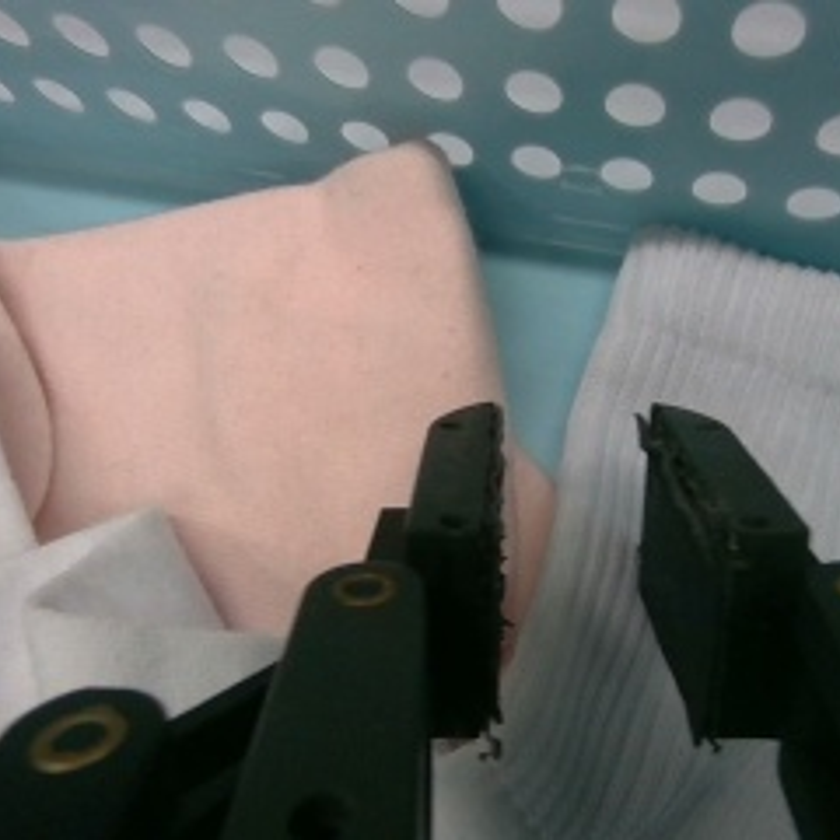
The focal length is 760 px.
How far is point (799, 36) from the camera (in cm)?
9.2
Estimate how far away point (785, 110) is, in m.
0.103
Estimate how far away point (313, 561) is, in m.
0.114
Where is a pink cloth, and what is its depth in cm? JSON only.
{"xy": [229, 355], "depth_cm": 12.6}
